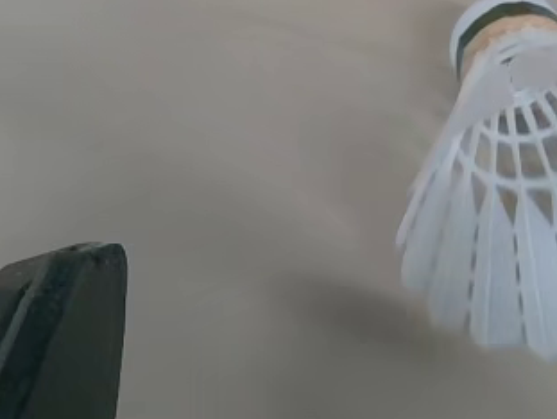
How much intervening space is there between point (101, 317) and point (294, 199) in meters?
0.063

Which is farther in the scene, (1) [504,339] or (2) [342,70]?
(2) [342,70]

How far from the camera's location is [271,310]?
0.124 metres

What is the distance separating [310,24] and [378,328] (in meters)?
0.085

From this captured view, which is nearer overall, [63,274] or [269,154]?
[63,274]

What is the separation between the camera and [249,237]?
135mm

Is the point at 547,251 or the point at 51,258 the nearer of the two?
the point at 51,258

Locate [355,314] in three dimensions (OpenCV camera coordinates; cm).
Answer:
(1.4, 1.9, 12.8)

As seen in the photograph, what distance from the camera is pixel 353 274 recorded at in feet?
0.438

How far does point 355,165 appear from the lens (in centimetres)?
14.9

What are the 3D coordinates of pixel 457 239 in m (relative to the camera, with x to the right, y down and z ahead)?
(0.034, 0.006, 0.133)

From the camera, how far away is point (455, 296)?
0.132 m

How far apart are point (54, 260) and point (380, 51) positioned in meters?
0.115

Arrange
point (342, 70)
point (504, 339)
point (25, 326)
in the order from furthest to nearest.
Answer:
1. point (342, 70)
2. point (504, 339)
3. point (25, 326)

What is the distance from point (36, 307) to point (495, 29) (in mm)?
119

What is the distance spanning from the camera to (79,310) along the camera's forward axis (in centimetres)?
7.6

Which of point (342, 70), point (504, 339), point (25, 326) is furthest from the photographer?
point (342, 70)

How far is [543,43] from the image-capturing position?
0.489 feet

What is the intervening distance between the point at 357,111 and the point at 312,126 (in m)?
0.012

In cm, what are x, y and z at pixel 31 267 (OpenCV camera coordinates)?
(-2.7, 0.6, 7.8)

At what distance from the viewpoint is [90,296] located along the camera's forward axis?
0.079 metres

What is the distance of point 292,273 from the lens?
13.1 cm
